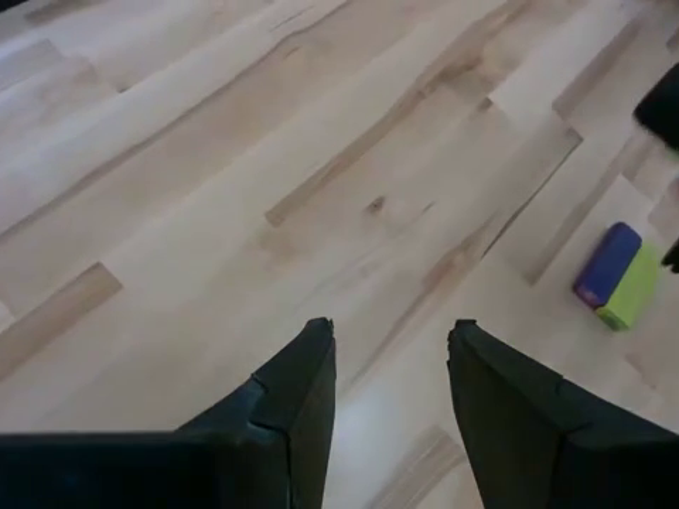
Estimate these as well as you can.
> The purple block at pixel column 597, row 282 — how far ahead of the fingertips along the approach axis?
It's 227 millimetres.
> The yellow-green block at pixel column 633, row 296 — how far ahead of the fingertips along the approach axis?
It's 226 millimetres.
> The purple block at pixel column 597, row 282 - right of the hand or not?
yes
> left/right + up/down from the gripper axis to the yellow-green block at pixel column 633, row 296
It's 207 millimetres right and 92 millimetres down.
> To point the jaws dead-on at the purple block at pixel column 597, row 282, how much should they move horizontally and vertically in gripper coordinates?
Move the gripper 178 millimetres right and 81 millimetres down.
